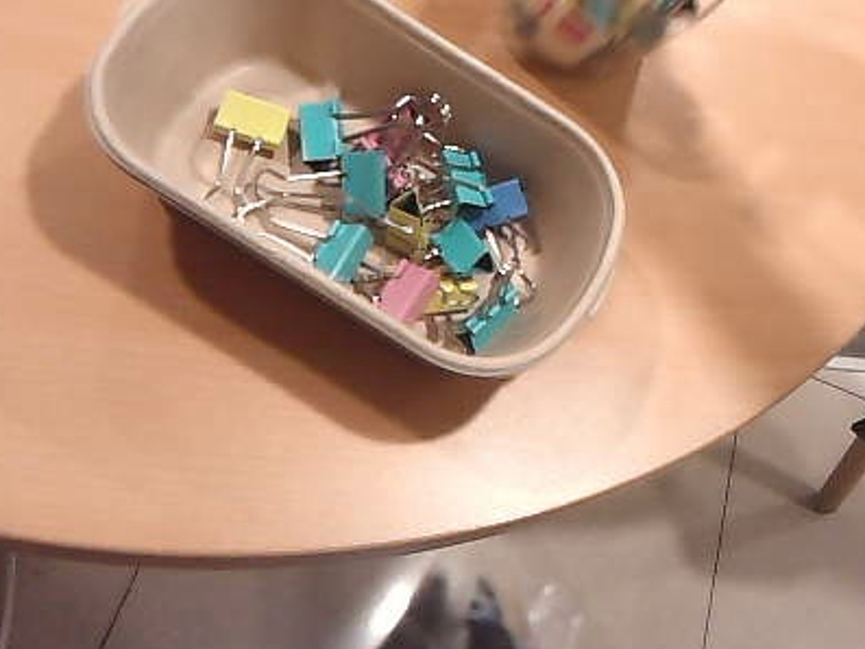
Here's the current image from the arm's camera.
State whether the beige paper tray located at (253, 18) appears left or right of the gripper.
Answer:
left
Would lining up on the yellow clip located at (258, 120) mean heading right? Reply YES or NO.
Answer:
NO
How far forward, along the gripper's axis, is the beige paper tray located at (253, 18) from the tips of the jaws? (in cm)
Answer:
30.4 cm
how far in front of the tool tip is the yellow clip located at (258, 120), along the approach
(in cm)
Answer:
28.1 cm
